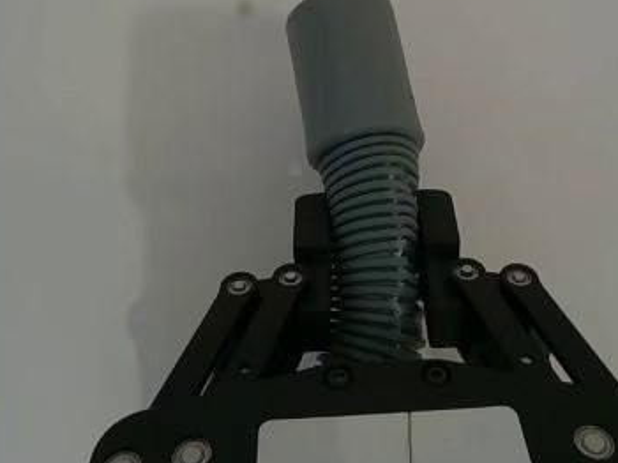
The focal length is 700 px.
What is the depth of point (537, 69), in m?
0.18
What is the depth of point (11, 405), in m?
0.15
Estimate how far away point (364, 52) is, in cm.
17.0
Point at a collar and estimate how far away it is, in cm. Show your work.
Position in the image: (355, 69)
Edge pixels: (296, 85), (406, 65)
Size in the image = √((406 − 296)² + (85 − 65)²) = 112 px
Actual size ≈ 2.8 cm
Depth = focal length × actual size / size in the image = 700 × 2.8 / 112 = 17.5 cm
